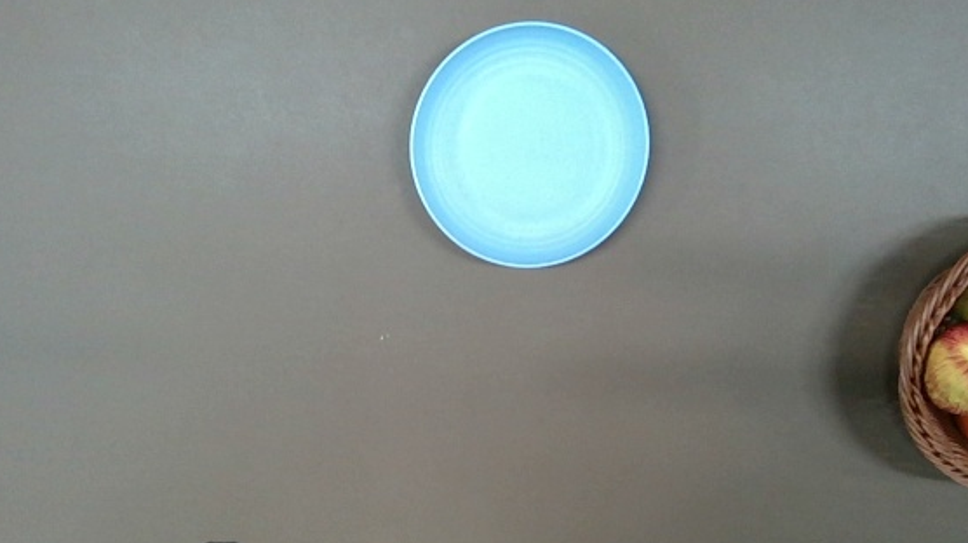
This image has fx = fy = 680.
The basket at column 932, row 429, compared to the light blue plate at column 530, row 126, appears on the right side in the image.
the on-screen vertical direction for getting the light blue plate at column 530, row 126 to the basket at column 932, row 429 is down
